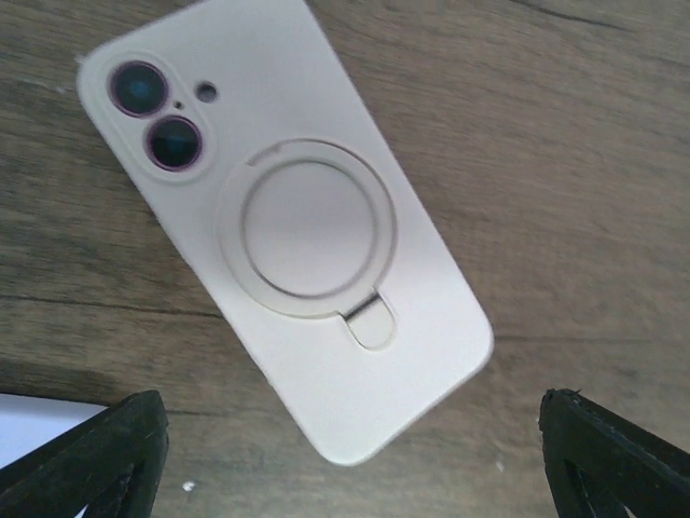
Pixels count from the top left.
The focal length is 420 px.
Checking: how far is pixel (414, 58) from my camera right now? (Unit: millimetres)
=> 157 millimetres from the camera.
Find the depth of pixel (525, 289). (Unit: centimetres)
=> Close to 17.1 centimetres.
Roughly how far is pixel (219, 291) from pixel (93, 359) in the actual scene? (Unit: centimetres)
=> I'd say 4.6 centimetres.
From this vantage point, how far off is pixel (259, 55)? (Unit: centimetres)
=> 13.0 centimetres or so.
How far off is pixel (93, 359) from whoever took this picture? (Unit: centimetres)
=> Approximately 13.0 centimetres.
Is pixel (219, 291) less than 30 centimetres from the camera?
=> yes
